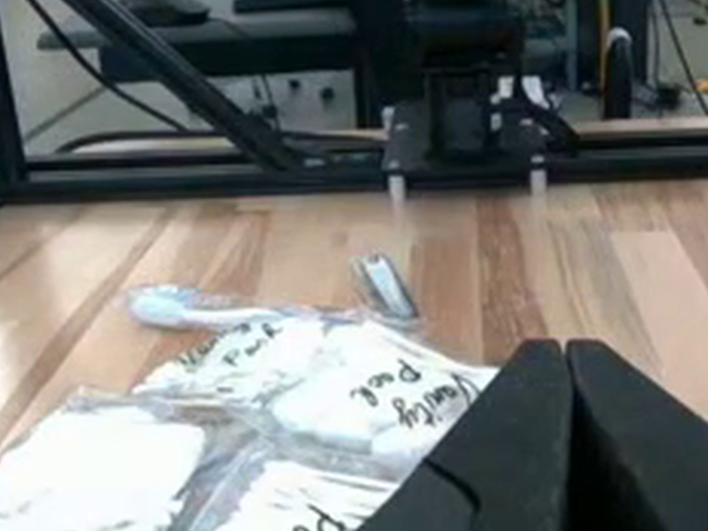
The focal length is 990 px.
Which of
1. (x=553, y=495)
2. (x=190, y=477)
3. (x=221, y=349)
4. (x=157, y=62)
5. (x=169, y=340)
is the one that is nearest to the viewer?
(x=553, y=495)

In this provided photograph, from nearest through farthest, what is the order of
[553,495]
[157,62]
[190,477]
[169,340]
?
[553,495] < [190,477] < [169,340] < [157,62]

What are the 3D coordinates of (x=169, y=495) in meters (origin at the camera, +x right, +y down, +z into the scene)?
(-0.065, 0.082, 0.369)

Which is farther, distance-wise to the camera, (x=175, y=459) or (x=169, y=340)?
(x=169, y=340)

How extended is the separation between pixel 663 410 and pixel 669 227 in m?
0.589

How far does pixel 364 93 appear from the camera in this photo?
3.835ft

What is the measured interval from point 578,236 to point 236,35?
1.982 feet

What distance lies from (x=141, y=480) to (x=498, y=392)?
0.303 meters

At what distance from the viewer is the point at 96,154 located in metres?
0.837

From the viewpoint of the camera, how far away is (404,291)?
0.560 m

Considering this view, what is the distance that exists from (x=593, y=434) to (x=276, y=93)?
3.782ft

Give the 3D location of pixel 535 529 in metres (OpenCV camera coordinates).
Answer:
(0.012, 0.017, 0.065)

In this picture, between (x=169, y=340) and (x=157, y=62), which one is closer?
(x=169, y=340)

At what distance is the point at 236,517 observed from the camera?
349 mm

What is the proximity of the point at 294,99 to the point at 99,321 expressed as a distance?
0.670 meters

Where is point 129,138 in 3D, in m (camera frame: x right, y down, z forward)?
(-0.197, -0.114, 0.908)

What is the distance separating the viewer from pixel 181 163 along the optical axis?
32.19 inches

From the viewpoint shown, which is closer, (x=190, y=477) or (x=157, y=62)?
(x=190, y=477)

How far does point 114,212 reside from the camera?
2.492 feet

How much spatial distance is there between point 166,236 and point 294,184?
112 millimetres

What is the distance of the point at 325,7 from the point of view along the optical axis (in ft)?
3.895

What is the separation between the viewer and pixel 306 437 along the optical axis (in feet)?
1.258

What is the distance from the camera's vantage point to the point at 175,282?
0.628 metres
